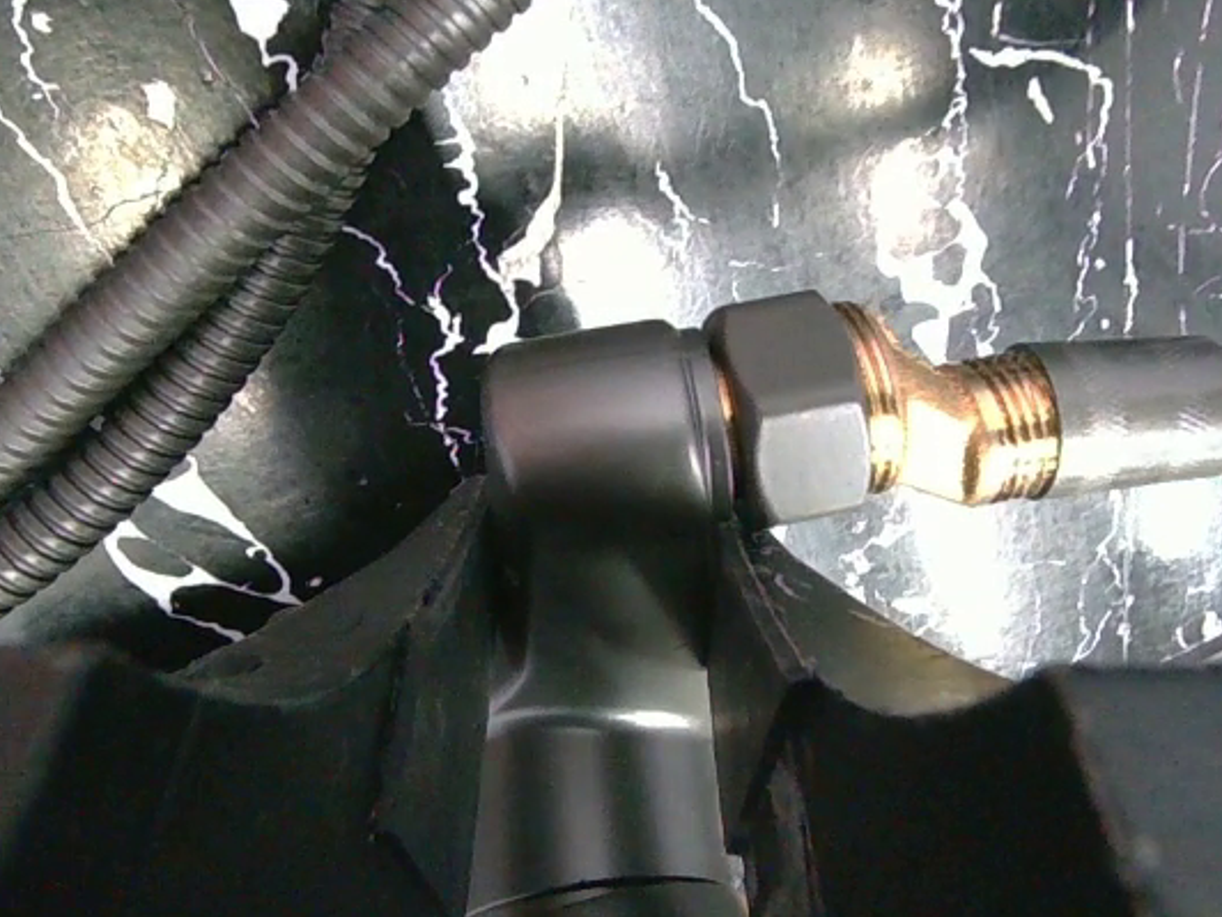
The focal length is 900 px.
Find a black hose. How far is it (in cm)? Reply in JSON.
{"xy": [315, 145], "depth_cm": 12.5}
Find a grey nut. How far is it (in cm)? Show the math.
Pixel: (784, 350)
Edges: (772, 300), (817, 516)
Size in pixels = sqrt((817 - 772)^2 + (516 - 300)^2) = 221 px
Actual size ≈ 2.7 cm
Depth = focal length * actual size / size in pixels = 900 * 2.7 / 221 = 11.0 cm
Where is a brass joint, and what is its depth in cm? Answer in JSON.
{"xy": [963, 433], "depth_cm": 11.0}
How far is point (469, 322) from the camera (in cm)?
17.0
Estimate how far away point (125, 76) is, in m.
0.14
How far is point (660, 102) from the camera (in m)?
0.16
